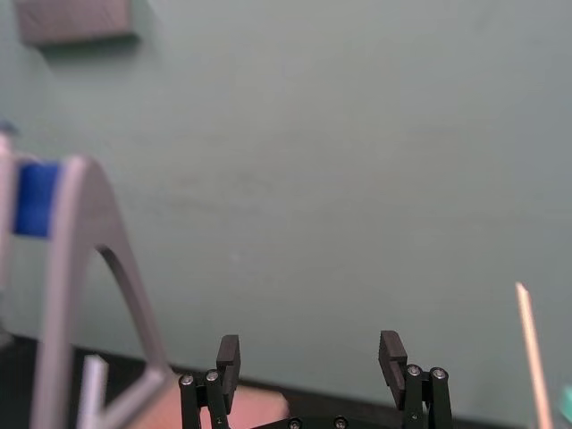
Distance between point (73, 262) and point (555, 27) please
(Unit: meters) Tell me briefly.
Approximately 0.683 m.

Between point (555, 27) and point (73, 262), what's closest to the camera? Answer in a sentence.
It's point (73, 262).

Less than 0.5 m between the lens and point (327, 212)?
No.

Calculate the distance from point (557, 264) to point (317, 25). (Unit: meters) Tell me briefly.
Straight line: 0.559 m.

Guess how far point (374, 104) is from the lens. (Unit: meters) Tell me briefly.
Estimated at 0.589 m.

